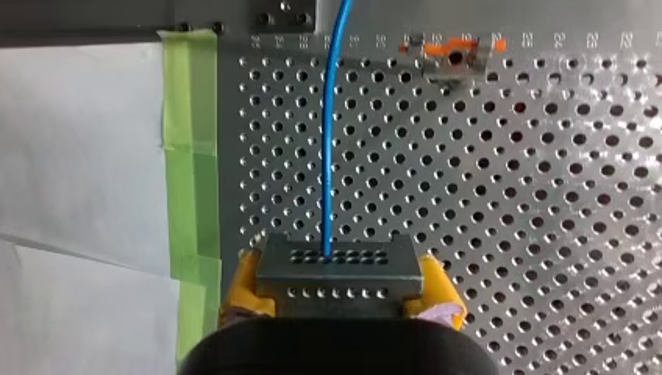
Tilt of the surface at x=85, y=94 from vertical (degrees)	90°
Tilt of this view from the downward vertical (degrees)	19°
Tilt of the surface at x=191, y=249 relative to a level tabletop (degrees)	0°
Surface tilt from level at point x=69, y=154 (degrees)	2°
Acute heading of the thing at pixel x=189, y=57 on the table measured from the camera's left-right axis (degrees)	88°
